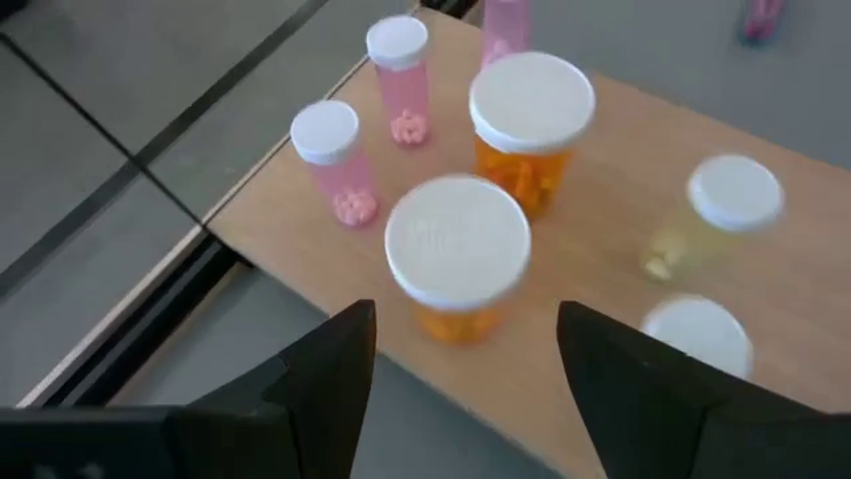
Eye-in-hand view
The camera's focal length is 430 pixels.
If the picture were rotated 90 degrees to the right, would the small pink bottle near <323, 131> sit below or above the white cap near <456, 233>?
above
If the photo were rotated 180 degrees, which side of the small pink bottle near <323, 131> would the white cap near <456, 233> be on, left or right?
left
